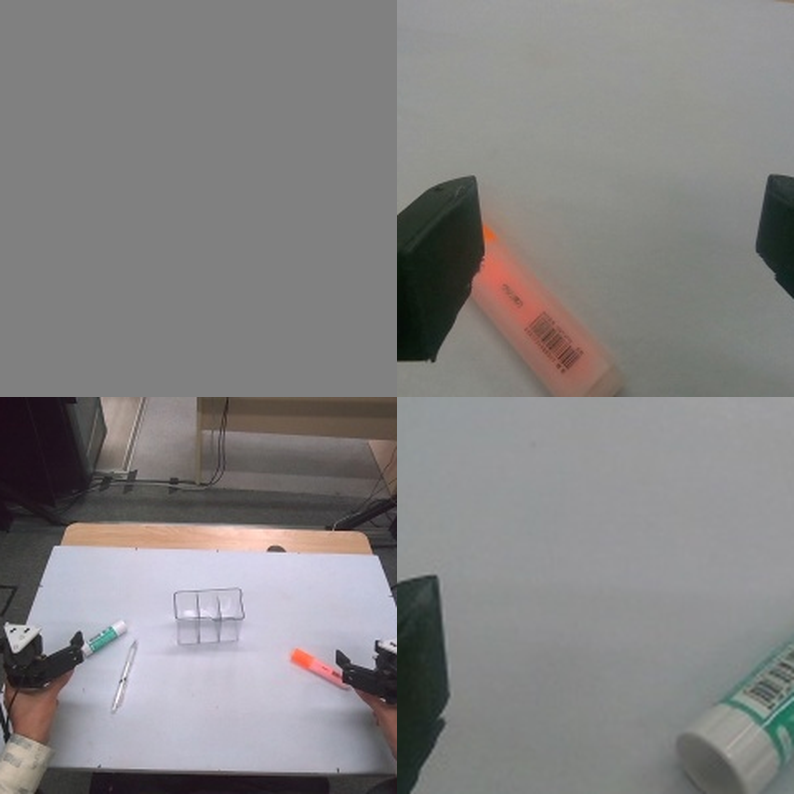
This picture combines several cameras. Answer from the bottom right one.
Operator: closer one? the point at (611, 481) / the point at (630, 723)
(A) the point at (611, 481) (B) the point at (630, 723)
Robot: B
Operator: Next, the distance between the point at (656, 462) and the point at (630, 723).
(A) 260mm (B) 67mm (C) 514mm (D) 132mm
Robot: D
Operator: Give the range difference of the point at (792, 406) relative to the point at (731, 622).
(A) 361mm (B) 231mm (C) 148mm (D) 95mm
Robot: D
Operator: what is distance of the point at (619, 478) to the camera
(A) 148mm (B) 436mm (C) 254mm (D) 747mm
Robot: C
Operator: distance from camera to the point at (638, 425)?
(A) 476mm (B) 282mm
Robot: B
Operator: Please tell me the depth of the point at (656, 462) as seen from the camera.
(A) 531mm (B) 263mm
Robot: B
